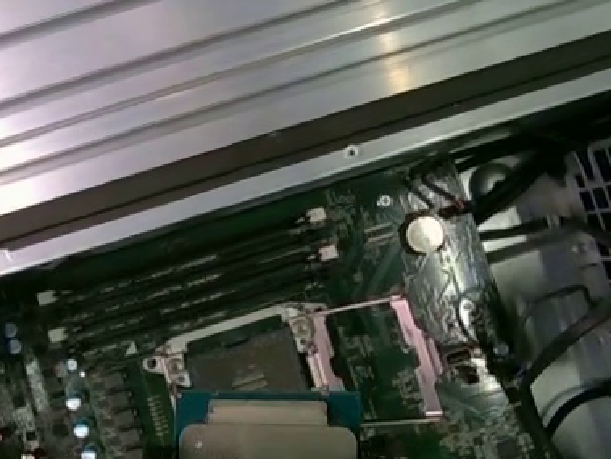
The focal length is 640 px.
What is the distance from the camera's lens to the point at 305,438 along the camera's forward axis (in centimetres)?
14.8

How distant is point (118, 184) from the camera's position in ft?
0.637

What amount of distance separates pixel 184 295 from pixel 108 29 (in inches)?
6.58

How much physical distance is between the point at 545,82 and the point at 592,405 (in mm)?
233

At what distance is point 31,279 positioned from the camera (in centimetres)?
33.2

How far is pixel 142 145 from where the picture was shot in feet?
1.206

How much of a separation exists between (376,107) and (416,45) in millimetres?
200

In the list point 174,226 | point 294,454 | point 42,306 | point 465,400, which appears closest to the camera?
point 294,454

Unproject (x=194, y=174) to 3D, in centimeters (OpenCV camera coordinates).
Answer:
(-3.5, -1.7, 19.6)

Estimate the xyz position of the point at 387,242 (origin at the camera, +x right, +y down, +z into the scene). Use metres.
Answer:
(0.044, 0.007, 0.355)

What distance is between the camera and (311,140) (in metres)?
0.201

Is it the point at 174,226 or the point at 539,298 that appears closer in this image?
the point at 174,226

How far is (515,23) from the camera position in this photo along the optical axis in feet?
1.287

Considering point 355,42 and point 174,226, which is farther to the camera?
point 355,42

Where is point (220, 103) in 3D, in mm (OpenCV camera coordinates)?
(-51, -74, 373)

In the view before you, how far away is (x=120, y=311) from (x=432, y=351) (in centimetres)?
16.2

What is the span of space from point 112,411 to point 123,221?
0.176 m

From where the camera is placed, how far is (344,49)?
382 mm

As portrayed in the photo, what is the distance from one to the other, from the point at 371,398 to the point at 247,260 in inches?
3.92

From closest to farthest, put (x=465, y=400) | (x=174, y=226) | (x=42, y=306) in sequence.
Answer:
(x=174, y=226) < (x=42, y=306) < (x=465, y=400)

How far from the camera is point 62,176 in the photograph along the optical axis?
36.1 cm

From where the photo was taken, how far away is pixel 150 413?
336 millimetres

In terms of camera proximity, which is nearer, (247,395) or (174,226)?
(247,395)
